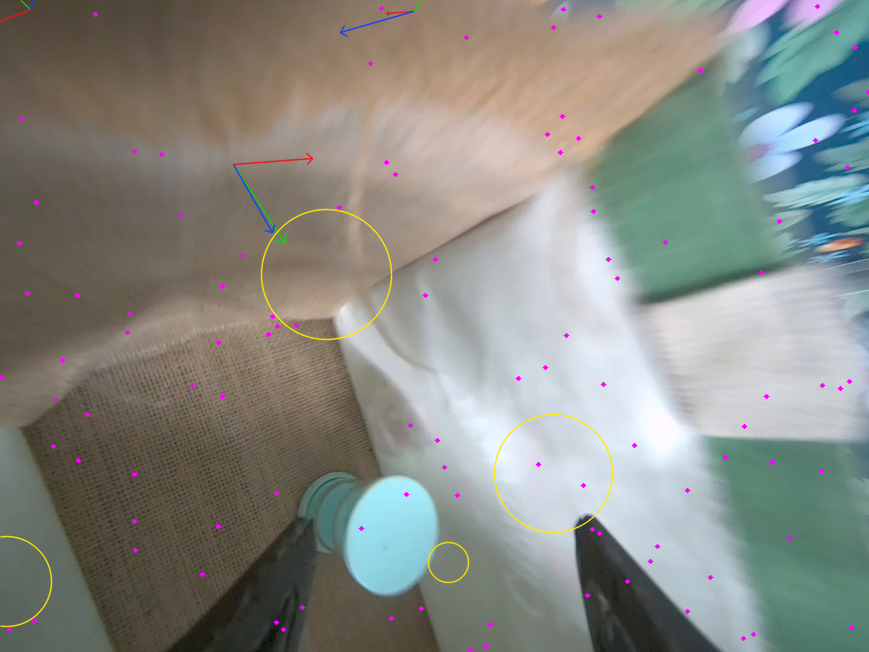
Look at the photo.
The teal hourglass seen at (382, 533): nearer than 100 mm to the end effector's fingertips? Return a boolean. True
